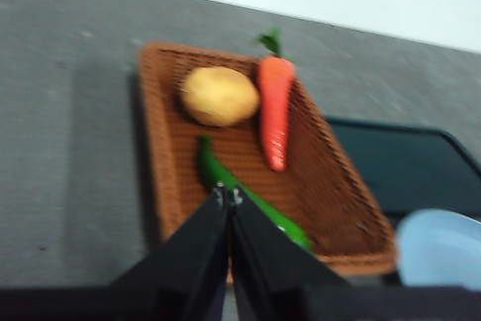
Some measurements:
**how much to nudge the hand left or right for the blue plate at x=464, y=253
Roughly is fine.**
Right by 0.25 meters

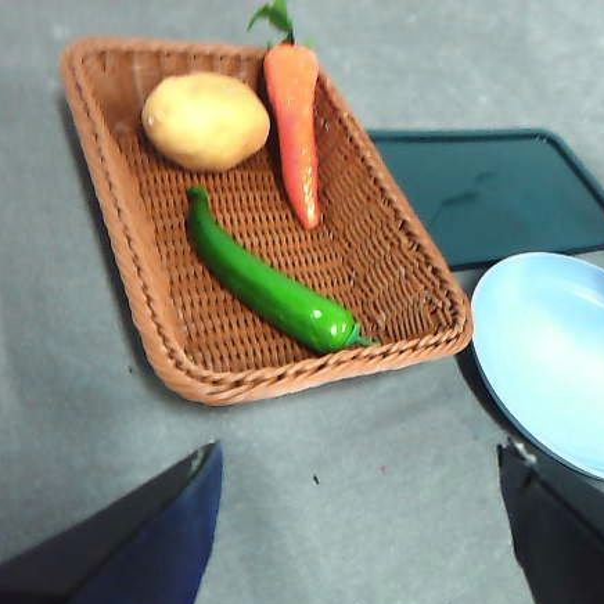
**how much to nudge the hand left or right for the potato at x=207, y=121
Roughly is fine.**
Left by 0.10 meters

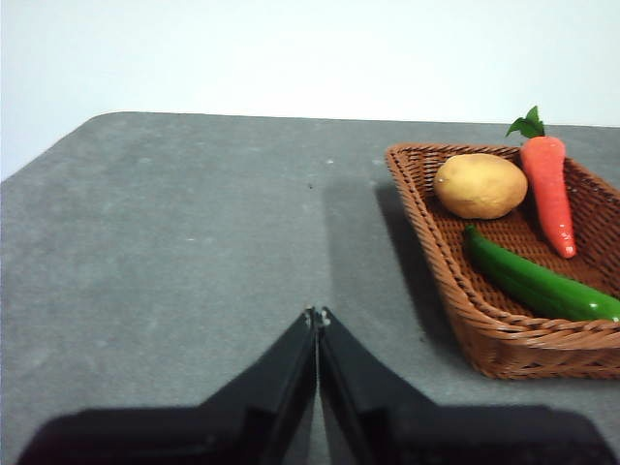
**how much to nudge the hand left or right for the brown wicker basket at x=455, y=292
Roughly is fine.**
Right by 0.08 meters

